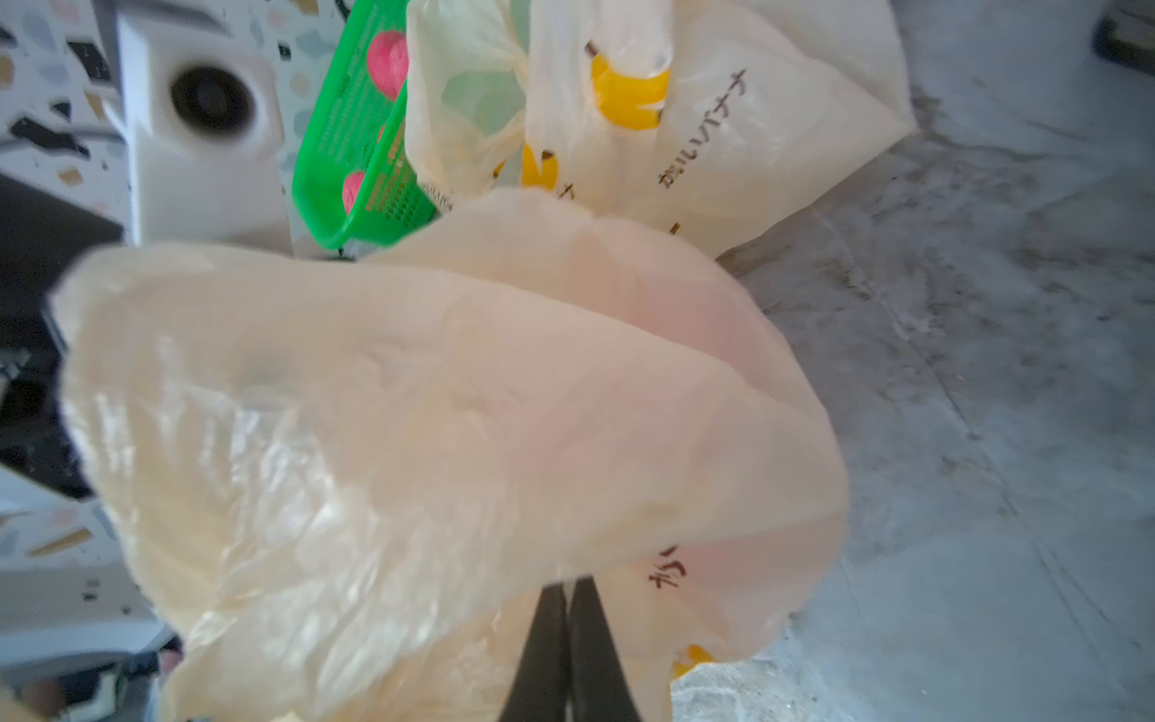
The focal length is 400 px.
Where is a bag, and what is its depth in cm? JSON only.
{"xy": [695, 129], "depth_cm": 21.2}
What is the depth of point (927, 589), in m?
0.185
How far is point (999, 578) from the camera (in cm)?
17.2
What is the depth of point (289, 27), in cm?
60.0
